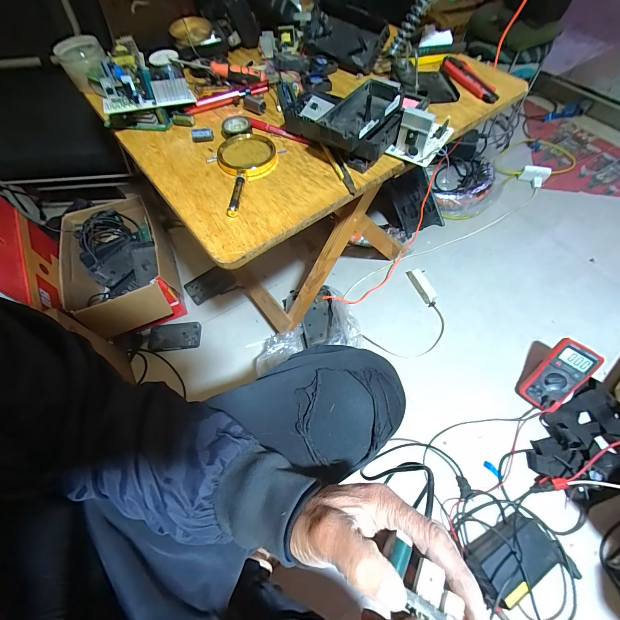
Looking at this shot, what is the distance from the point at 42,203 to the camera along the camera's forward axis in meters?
1.14

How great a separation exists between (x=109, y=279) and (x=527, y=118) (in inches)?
71.00

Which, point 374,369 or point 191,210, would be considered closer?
point 374,369

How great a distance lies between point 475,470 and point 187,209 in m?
0.84

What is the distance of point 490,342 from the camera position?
0.89 meters

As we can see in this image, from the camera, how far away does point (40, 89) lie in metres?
0.77

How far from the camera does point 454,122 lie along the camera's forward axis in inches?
19.46

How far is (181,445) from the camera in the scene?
27.7 centimetres

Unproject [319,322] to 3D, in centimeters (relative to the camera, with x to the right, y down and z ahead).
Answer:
(3.1, 4.0, 93.1)

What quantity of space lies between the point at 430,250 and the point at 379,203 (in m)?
0.30

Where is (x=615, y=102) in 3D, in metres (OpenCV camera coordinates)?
(1.273, -0.867, 1.257)

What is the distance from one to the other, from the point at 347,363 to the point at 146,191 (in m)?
1.00

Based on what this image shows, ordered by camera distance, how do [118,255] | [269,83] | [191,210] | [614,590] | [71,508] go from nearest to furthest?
[71,508]
[191,210]
[269,83]
[614,590]
[118,255]

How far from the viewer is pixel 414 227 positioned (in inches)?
40.77

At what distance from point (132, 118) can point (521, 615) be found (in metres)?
1.19

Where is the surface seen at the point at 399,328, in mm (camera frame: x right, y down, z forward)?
(275, 58, 923)

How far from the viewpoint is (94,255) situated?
911 millimetres

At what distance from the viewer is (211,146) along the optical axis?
1.609 feet

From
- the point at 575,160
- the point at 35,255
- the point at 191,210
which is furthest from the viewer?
the point at 575,160

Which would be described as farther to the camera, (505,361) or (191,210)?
(505,361)

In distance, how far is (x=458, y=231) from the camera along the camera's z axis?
1.08 metres

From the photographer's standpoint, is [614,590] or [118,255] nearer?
[614,590]

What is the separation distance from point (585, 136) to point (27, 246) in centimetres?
203.7
